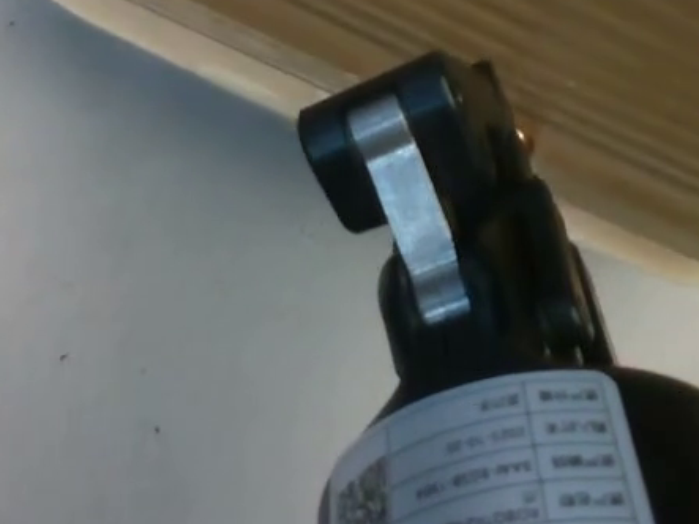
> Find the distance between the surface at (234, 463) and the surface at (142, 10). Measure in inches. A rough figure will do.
10in.
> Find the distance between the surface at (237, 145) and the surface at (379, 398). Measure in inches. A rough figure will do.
6in.
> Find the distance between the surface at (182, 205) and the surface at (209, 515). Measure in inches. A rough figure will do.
6in.
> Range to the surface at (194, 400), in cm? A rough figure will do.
47cm.
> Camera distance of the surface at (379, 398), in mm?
486mm.
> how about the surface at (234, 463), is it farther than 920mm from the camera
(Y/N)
N.
